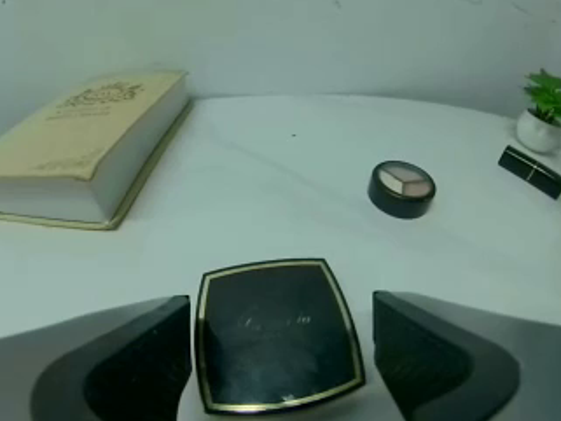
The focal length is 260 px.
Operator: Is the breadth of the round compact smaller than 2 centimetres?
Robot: nope
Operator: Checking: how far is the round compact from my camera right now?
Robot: 18.1 centimetres
